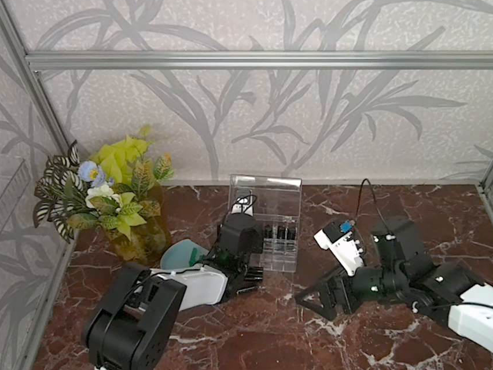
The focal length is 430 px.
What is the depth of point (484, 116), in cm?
111.2
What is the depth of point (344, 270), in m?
0.689
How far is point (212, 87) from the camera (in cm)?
103.9
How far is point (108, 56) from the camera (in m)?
0.956
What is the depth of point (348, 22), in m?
0.928
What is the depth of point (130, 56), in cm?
95.0
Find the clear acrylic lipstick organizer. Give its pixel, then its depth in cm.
(277, 210), 117.4 cm
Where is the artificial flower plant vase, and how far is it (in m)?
(115, 189), 0.905 m
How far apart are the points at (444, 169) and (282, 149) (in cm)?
48.4
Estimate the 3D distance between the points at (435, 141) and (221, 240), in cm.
71.4
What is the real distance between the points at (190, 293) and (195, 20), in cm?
60.9
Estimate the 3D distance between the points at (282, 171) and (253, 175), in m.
0.086
